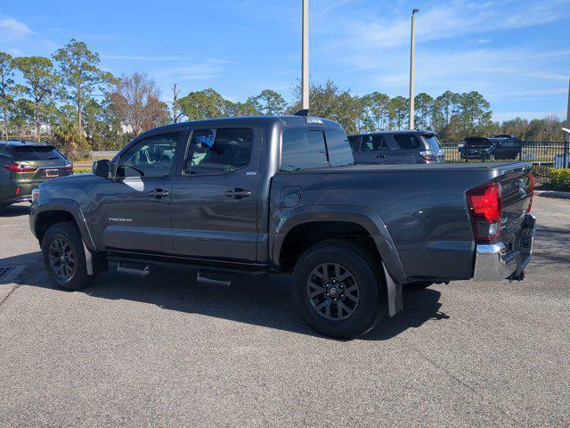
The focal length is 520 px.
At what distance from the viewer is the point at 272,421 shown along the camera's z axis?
317 cm

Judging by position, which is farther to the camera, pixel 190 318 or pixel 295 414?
pixel 190 318

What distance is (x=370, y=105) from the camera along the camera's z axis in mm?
68938

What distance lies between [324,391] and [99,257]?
3636 millimetres

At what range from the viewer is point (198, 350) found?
4.30 meters

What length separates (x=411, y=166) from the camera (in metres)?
4.76

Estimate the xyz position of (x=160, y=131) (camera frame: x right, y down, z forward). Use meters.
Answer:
(-1.34, -0.89, 5.57)

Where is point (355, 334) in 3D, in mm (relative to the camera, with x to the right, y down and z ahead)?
(603, 1027, 4387)

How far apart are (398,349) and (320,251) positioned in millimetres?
1033

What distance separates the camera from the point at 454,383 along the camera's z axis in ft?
11.8

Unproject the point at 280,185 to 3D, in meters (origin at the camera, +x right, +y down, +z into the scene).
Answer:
(-0.04, -0.26, 4.66)

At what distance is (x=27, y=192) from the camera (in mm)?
12352

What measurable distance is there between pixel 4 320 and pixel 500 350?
4.69m

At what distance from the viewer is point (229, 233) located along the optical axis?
4938mm

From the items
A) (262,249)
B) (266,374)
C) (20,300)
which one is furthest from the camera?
(20,300)

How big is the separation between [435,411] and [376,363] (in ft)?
2.61

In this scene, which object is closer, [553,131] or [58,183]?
[58,183]

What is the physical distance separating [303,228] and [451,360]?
168cm

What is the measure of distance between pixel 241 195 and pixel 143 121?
42.8m

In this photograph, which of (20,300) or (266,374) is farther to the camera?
(20,300)

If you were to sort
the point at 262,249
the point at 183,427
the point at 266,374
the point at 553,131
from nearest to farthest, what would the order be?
the point at 183,427 < the point at 266,374 < the point at 262,249 < the point at 553,131

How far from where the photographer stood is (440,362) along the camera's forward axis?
156 inches

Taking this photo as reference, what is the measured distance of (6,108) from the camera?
191ft
